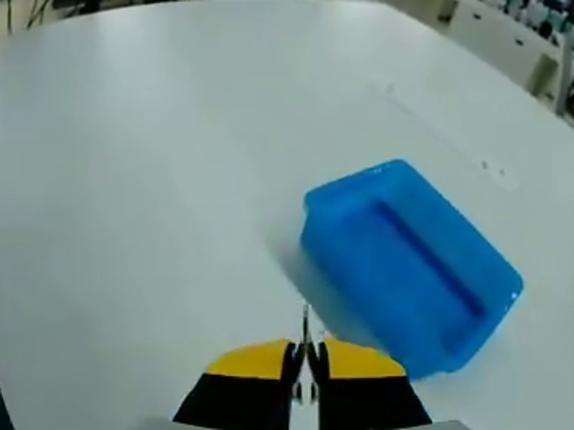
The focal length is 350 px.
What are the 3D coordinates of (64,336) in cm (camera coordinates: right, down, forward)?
(-15.9, 9.2, 20.0)

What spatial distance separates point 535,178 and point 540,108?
1.326ft

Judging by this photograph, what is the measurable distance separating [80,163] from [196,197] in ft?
0.427

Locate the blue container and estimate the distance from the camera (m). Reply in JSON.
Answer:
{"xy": [408, 264], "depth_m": 0.301}

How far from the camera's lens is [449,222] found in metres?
0.291

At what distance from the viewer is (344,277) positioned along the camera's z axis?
26.1cm

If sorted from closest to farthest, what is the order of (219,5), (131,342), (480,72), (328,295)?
(131,342) < (328,295) < (219,5) < (480,72)

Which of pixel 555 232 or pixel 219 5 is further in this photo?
pixel 219 5

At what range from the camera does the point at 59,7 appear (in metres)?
1.340

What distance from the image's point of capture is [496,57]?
1.949m

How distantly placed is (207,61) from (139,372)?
437 mm

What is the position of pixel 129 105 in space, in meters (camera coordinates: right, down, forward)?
(-0.193, -0.128, 0.374)

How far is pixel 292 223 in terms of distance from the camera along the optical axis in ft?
1.020

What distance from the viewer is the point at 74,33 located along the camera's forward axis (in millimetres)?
480

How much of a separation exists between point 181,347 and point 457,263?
0.245 metres

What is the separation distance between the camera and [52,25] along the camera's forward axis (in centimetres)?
49.2

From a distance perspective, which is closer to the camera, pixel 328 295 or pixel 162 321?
pixel 162 321

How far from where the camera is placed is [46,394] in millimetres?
169
